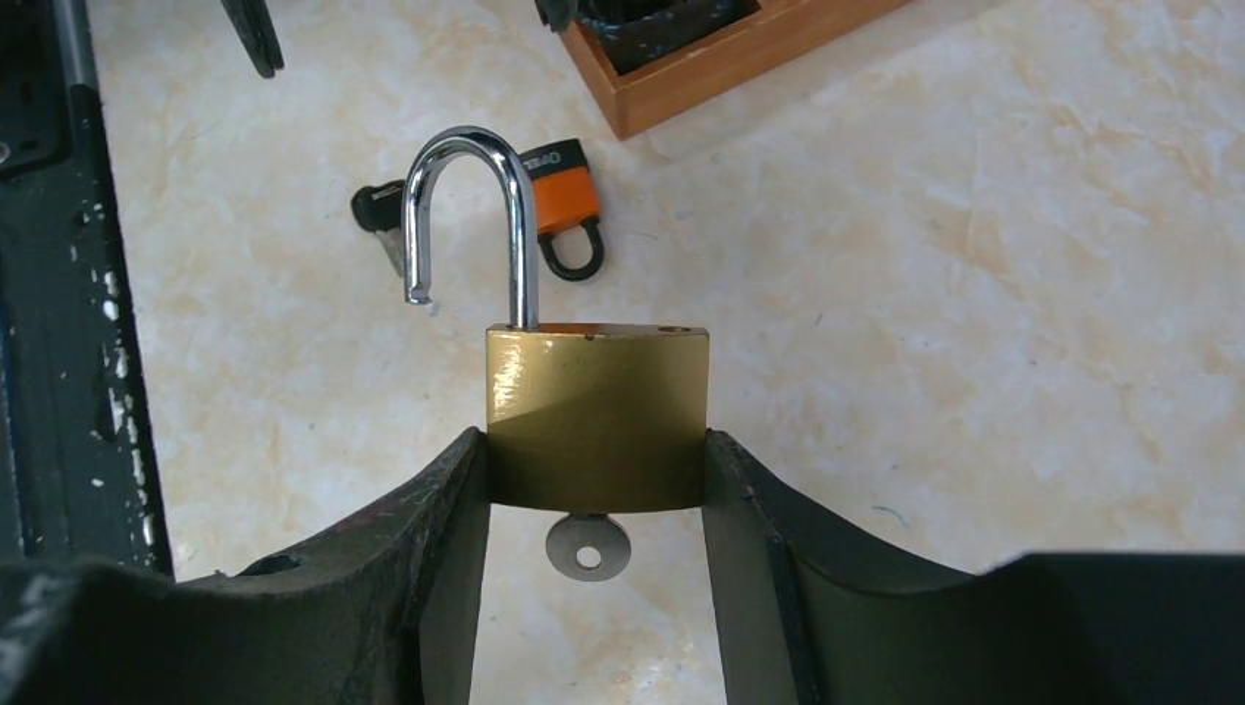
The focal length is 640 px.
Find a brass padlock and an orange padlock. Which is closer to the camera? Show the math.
Brass padlock: pixel (598, 385), depth: about 12.9 cm
Orange padlock: pixel (555, 162), depth: about 33.1 cm
Compare the depths: 12.9 < 33.1
Closer: brass padlock
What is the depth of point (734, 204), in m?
0.35
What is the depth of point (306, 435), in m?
0.34
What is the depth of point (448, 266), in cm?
34.9
